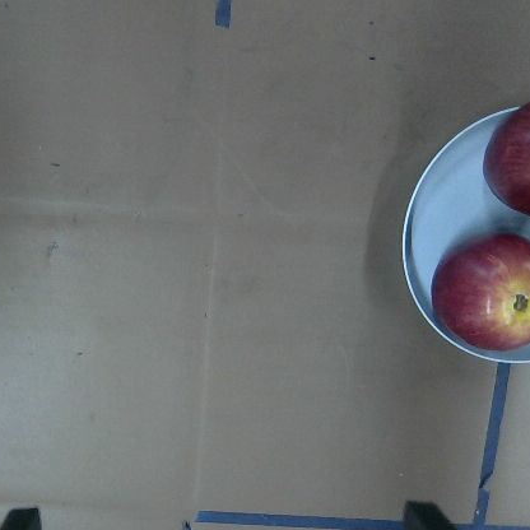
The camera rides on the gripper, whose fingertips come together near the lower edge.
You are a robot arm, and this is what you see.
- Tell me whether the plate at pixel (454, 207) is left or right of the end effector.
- right
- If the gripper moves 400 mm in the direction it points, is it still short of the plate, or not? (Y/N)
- N
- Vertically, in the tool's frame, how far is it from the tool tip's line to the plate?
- 105 mm up
